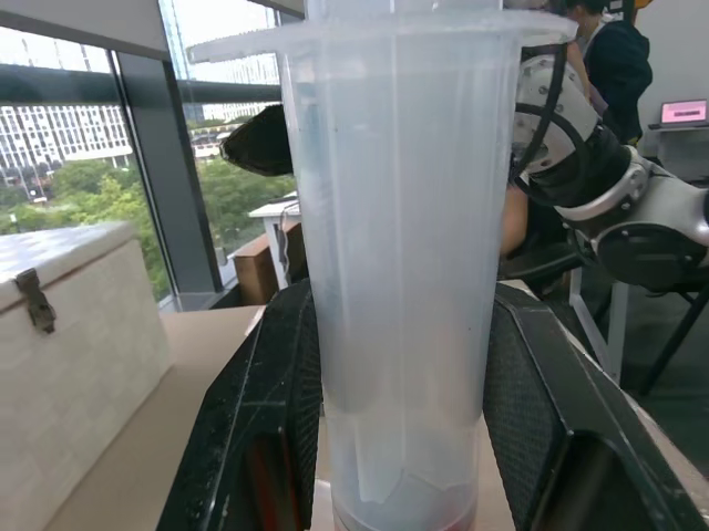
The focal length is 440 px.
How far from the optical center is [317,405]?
8.2cm

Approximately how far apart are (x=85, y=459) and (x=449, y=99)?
412mm

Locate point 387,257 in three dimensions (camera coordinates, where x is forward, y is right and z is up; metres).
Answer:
(0.068, 0.005, 0.002)

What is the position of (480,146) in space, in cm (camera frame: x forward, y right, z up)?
(6.6, 1.9, 1.8)

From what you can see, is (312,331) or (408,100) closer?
(408,100)

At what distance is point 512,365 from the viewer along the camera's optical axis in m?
0.073

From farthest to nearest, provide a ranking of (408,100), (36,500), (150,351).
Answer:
(150,351), (36,500), (408,100)

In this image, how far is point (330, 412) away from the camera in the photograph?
9.1 centimetres

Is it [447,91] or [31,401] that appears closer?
[447,91]

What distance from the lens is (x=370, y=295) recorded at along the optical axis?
0.236 feet

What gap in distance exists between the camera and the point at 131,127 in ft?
3.285

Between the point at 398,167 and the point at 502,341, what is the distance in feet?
0.124

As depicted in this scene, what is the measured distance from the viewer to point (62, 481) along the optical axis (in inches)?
12.93

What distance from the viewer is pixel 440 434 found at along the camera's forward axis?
8.4 cm

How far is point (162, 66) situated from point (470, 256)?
1095 mm

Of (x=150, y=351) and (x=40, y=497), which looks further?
(x=150, y=351)

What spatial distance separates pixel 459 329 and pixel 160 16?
1.199 meters

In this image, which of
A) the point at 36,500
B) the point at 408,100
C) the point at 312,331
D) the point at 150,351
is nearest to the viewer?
the point at 408,100

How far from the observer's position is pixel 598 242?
1.058 feet

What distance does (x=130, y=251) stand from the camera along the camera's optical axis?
43.9 cm

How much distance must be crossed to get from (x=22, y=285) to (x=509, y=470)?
14.02 inches

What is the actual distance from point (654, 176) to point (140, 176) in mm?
1029

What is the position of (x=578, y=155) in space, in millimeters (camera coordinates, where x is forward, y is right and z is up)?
(279, 144, 73)
